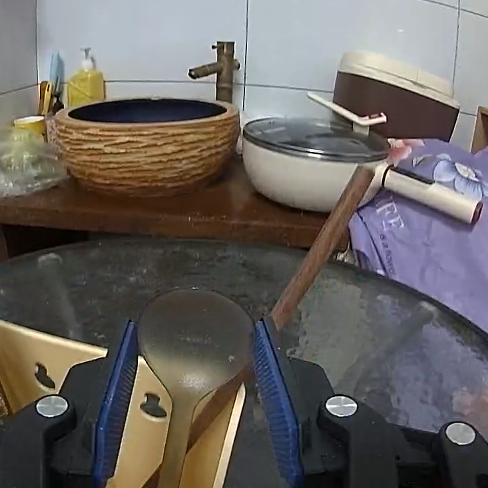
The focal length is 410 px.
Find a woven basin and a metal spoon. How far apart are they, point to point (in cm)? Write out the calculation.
Woven basin: pixel (158, 146), depth ≈ 68.9 cm
Metal spoon: pixel (192, 362), depth ≈ 11.7 cm
Gap in the image plane ≈ 18.2 cm
Depth gap = 68.9 - 11.7 = 57.2 cm
Distance = √(gap in the image plane² + depth gap²) = √(18.2² + 57.2²) = 60.0 cm
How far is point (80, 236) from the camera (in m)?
0.897
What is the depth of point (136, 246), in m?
0.605
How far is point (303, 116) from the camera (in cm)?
104.0
